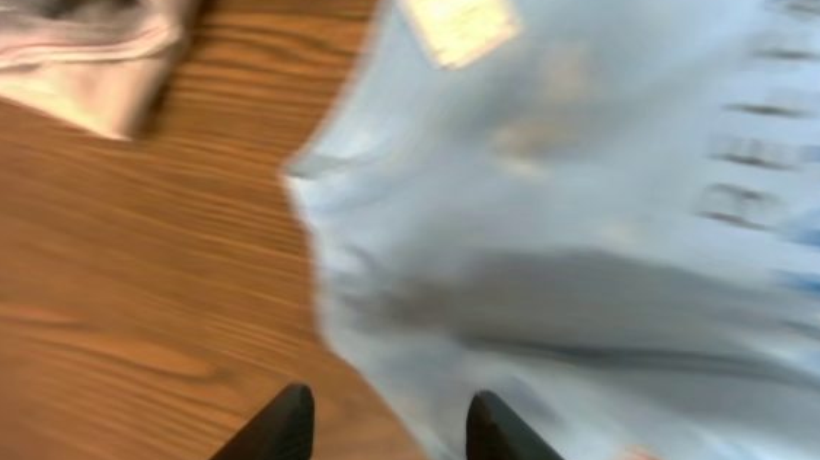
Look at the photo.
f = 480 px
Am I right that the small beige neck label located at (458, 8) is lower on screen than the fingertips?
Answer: no
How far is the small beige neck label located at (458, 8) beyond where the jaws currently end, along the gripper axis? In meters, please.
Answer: 0.110
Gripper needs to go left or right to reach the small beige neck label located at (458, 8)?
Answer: right
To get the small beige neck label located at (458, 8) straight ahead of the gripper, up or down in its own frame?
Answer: up
